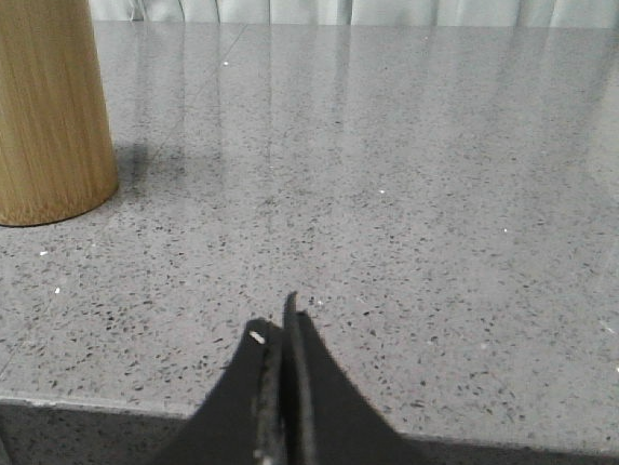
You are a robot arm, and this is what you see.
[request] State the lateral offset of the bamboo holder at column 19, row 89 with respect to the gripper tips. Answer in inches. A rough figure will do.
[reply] 5 left
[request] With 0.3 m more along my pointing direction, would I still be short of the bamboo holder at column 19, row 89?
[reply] No.
